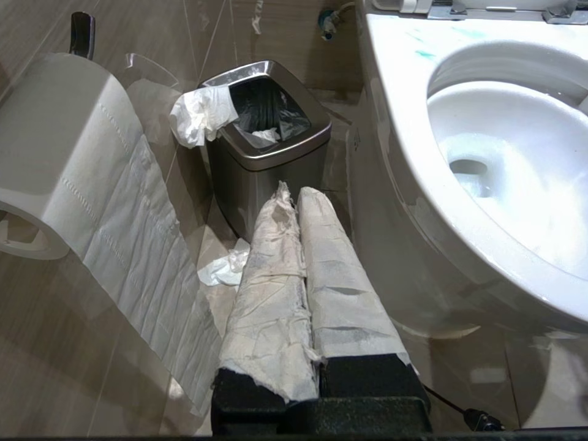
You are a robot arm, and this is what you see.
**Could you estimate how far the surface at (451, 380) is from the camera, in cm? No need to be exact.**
Looks like 76 centimetres.

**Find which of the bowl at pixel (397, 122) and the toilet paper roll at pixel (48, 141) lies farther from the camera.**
The bowl is the farther one.

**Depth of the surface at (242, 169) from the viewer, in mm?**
About 646 millimetres from the camera.

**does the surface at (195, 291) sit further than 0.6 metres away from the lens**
no

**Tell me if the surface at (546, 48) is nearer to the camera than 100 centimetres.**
yes

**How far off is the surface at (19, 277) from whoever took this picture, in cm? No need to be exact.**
28 centimetres.

